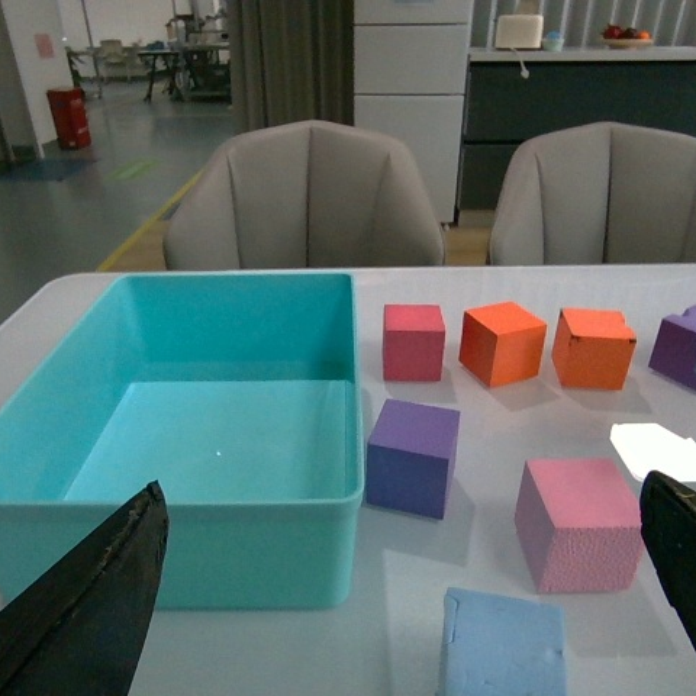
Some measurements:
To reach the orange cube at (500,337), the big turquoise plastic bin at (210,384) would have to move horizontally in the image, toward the right.
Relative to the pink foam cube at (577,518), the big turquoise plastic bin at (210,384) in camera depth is farther.
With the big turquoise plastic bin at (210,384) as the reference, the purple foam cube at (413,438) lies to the right in the picture.
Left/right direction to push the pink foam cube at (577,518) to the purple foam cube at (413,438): left.
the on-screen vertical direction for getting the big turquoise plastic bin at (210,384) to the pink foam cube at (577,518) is down
